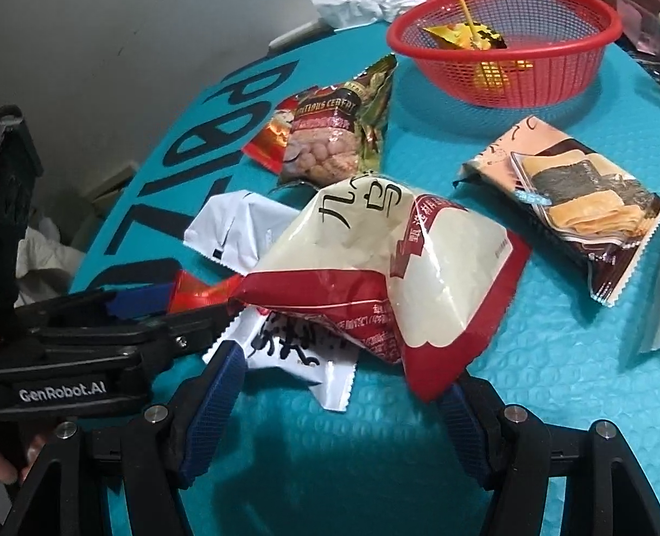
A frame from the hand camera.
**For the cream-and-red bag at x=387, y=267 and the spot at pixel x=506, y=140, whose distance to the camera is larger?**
the spot at pixel x=506, y=140

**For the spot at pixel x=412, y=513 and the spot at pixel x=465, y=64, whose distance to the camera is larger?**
the spot at pixel x=465, y=64

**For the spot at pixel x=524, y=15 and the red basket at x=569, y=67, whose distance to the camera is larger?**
the spot at pixel x=524, y=15

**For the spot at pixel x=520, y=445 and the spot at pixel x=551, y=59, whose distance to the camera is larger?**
the spot at pixel x=551, y=59

